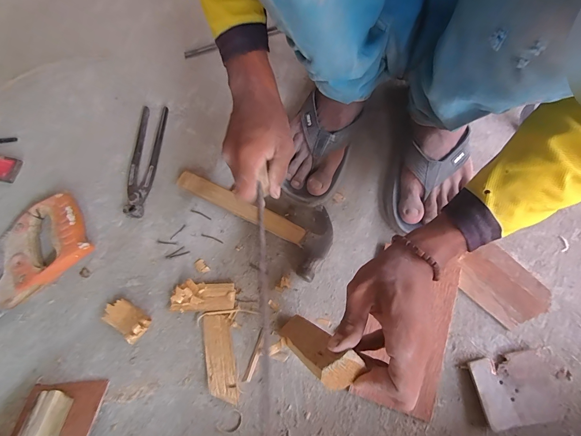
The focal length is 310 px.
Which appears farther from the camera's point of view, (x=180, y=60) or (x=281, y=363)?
(x=180, y=60)

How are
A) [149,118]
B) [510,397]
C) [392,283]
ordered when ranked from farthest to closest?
[149,118] > [510,397] > [392,283]

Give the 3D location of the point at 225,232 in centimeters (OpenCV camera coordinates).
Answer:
(-9.6, 2.2, 45.3)

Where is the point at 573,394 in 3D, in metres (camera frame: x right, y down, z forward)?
(0.339, 0.212, 0.368)

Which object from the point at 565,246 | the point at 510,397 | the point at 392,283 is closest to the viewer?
the point at 392,283

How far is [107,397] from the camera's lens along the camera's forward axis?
1.252ft

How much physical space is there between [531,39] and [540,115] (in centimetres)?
13.6

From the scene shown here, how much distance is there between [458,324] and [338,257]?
17.5 centimetres

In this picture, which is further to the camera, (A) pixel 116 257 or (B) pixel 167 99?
(B) pixel 167 99

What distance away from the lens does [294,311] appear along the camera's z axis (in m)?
0.412

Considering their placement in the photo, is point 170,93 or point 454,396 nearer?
point 454,396

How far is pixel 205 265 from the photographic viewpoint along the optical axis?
17.10 inches

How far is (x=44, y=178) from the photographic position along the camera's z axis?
0.480m

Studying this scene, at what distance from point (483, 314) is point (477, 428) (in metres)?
0.132

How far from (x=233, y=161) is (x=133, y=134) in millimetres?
285

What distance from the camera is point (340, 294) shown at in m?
0.418

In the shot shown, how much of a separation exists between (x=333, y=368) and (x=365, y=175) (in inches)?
11.94

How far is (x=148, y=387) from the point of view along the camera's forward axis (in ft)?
1.272

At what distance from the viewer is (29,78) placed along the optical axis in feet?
1.760

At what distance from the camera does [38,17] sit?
578 millimetres

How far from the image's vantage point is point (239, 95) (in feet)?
1.139

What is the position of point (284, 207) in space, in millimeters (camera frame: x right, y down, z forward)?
(-8, -16, 455)

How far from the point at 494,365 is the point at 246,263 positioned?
342 millimetres
